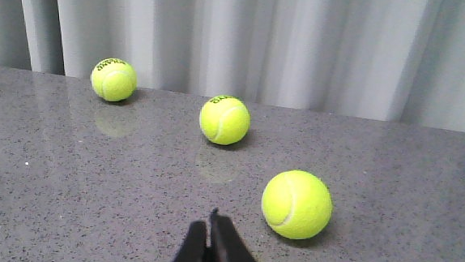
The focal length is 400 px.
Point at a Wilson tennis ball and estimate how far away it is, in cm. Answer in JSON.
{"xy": [113, 77], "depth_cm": 59.9}
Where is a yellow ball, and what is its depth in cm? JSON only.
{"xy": [297, 205], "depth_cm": 36.8}
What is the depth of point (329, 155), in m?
0.547
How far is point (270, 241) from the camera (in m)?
0.396
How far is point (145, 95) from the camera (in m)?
0.670
